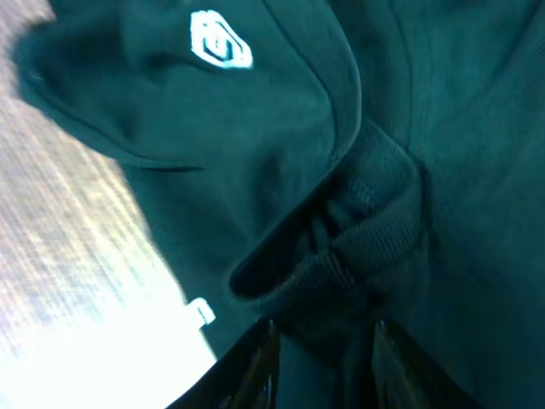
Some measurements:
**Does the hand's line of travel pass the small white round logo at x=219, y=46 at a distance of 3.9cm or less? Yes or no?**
No

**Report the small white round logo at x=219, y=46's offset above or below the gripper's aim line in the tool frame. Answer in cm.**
Up: 6.8cm

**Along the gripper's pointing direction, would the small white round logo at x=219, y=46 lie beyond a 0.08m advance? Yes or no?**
No

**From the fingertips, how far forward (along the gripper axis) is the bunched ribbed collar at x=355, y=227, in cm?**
3.0cm

